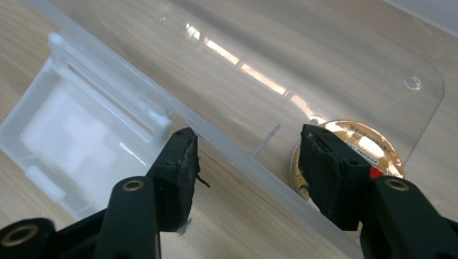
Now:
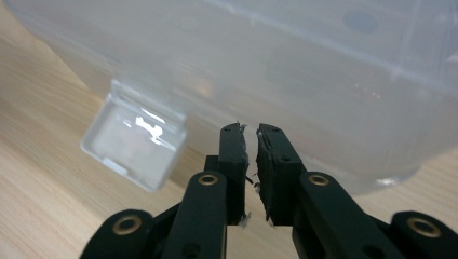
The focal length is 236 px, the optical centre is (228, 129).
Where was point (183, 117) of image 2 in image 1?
[162, 120]
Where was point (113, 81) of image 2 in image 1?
[52, 37]
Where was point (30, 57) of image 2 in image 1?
out of view
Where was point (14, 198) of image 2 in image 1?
out of view
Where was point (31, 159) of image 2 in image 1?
out of view
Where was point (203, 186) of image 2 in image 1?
on the gripper
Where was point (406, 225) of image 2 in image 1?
on the gripper
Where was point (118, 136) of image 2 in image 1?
[63, 129]
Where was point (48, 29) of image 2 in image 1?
out of view
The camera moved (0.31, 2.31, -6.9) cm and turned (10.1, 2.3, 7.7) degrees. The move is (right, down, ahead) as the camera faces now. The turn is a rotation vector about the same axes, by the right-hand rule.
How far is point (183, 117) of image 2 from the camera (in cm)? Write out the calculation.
Match in image 1: (162, 120)
Lens distortion: small
Corrected for the turn = (162, 120) rotated by (-10.1, -2.3, -7.7) degrees = (153, 172)
Parallax in y = 172 - 117 = 55 px
Pixels from centre = 172 - 129 = 43 px
Depth = (focal length × move down - pixels from centre × move ahead) / parallax = (236 × 2.31 - 43 × (-6.9)) / 55 = (545.16 - (-296.7)) / 55 = 841.86 / 55 = 15.3 cm
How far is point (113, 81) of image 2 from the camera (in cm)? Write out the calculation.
Match in image 1: (52, 37)
Lens distortion: small
Corrected for the turn = (52, 37) rotated by (-10.1, -2.3, -7.7) degrees = (37, 104)
Parallax in x = 37 - 113 = -76 px
Pixels from centre = 37 - 228 = -191 px
Depth = (focal length × move right - pixels from centre × move ahead) / parallax = (236 × 0.31 - (-191) × (-6.9)) / (-76) = (73.16 - 1317.9) / (-76) = -1244.74 / (-76) = 16.4 cm
